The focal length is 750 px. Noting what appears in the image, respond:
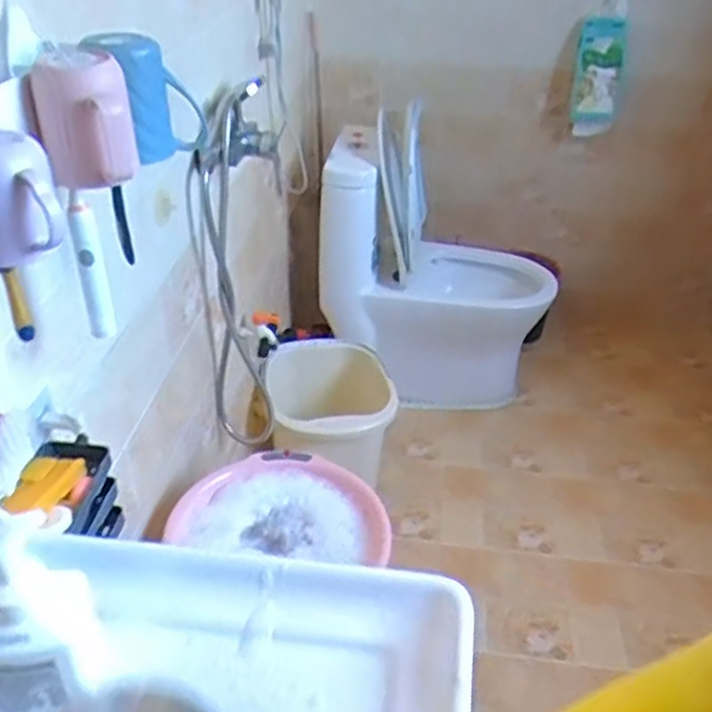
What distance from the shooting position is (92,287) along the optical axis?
0.73 metres

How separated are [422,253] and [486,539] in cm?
77.2

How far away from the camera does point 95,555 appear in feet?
2.23

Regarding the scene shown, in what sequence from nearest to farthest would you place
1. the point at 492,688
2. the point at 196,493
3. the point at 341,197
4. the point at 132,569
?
the point at 132,569, the point at 196,493, the point at 492,688, the point at 341,197

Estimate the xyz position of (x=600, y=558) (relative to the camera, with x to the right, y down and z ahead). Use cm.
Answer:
(53.3, 44.2, 163.6)

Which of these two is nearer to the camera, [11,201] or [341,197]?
[11,201]

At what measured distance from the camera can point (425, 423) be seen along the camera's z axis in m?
1.83

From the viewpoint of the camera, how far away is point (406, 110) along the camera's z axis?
2063mm

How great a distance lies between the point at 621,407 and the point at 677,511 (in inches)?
20.29

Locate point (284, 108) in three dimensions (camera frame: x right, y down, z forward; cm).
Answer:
(-16.5, -57.1, 173.3)

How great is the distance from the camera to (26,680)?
55.7 centimetres

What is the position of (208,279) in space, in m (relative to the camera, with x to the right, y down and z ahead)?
(-0.254, -0.132, 1.292)

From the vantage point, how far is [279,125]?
66.16 inches

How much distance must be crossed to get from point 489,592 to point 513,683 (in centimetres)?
22.2

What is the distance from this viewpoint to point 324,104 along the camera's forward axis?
7.554ft

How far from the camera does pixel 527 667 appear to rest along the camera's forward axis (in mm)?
1427

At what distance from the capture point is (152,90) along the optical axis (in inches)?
27.54

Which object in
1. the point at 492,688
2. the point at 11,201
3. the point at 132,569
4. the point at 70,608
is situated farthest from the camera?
the point at 492,688

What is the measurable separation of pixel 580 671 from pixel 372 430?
612mm

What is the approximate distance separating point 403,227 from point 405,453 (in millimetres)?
598

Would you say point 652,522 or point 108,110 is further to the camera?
point 652,522

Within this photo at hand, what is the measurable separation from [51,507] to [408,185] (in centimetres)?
142.2

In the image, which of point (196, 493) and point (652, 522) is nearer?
point (196, 493)
